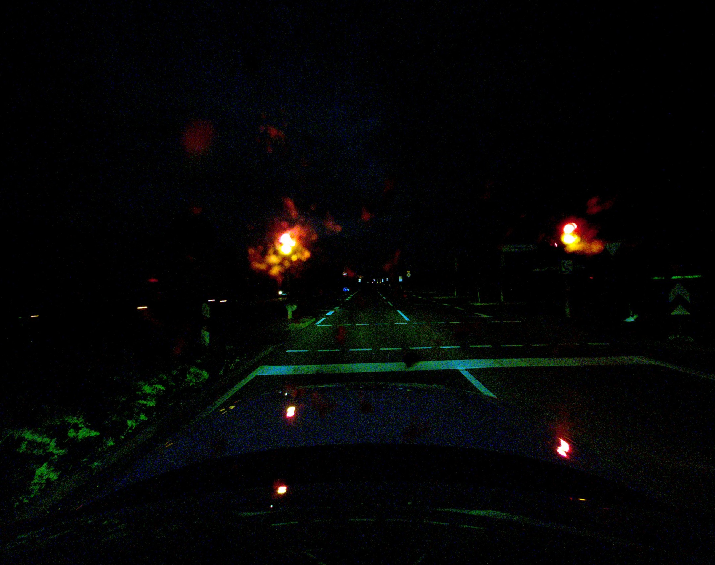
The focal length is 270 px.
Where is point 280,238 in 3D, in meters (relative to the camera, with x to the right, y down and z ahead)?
(-3.22, -1.66, 10.56)

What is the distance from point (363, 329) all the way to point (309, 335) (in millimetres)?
1741

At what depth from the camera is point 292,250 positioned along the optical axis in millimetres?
10925

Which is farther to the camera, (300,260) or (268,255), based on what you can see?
(268,255)

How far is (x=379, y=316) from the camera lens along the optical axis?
11.8 meters

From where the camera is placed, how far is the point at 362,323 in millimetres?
10034

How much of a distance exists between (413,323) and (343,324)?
8.49 feet

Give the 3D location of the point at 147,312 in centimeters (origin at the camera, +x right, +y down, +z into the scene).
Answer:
(-943, 138, 1172)

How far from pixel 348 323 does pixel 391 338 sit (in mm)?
3076

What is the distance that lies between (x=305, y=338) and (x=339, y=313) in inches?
235

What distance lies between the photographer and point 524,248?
57.8 ft

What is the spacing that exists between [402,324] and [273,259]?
553 cm

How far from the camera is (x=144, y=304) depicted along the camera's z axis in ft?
39.0

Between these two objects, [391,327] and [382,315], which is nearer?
[391,327]

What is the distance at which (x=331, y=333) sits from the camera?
8047mm

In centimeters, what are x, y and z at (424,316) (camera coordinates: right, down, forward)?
(273, 153, 1184)

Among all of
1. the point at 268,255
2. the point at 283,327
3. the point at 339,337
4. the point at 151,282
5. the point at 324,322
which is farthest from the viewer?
the point at 268,255

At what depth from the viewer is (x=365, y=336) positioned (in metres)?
7.53

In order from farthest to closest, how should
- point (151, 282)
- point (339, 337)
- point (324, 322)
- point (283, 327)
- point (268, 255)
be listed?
point (268, 255) → point (151, 282) → point (324, 322) → point (283, 327) → point (339, 337)

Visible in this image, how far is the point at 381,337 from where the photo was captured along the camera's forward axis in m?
7.32

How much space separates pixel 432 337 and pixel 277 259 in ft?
22.6

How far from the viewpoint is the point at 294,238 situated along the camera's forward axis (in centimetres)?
1097

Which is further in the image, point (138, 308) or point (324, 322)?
point (138, 308)
